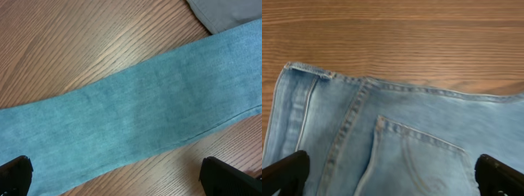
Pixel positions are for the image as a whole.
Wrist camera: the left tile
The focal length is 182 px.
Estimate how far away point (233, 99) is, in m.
0.316
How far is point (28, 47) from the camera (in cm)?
37.8
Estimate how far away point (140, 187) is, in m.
0.372
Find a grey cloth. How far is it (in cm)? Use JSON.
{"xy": [218, 13], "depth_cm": 29.2}
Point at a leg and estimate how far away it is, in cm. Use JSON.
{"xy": [134, 112], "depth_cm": 35.6}
